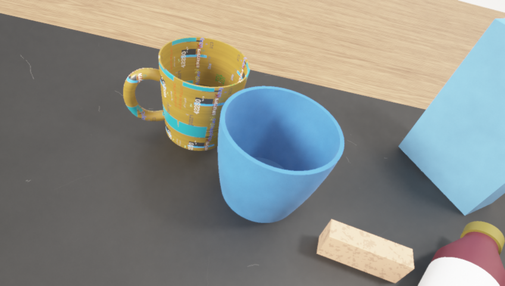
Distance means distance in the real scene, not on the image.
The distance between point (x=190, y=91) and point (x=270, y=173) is 9.9cm.
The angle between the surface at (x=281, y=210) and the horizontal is 79°.
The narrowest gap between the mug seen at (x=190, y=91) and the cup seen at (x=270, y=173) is 0.7cm.
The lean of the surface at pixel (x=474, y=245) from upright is 54°.
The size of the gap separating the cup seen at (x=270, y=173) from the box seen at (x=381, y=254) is 2.5cm.
